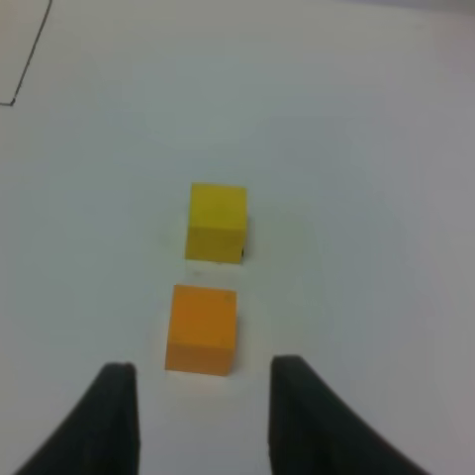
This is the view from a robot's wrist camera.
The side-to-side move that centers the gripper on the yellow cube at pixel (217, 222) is 3 cm to the right.
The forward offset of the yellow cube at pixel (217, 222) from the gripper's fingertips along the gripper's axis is 27 cm.
